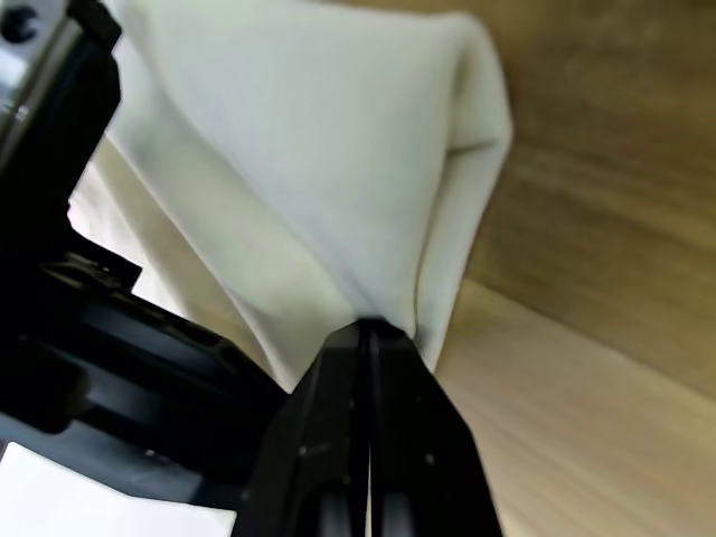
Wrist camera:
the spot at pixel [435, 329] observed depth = 8 centimetres.
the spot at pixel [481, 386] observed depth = 9 centimetres.
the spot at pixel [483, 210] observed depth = 6 centimetres.
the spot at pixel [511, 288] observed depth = 7 centimetres.
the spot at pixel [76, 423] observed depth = 7 centimetres.
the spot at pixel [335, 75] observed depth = 7 centimetres.
